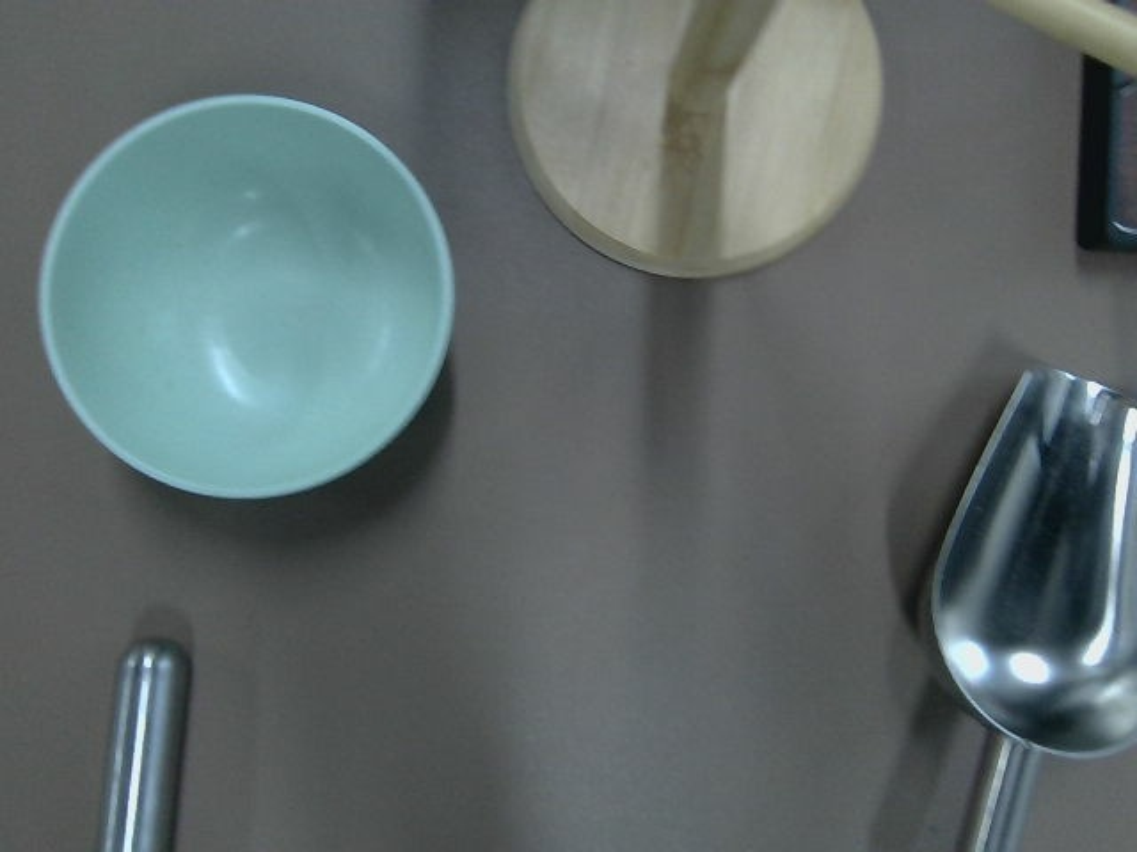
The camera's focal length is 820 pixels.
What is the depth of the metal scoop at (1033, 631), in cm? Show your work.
Actual span ≈ 15.0 cm
Endpoints: (1033, 371), (1033, 776)
Span in pixels = 776 - 371 = 405 px
Depth = focal length · actual span / span in pixels = 820 · 15.0 / 405 = 30.4 cm
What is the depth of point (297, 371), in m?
0.324
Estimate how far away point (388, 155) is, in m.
0.275
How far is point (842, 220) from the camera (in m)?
0.337
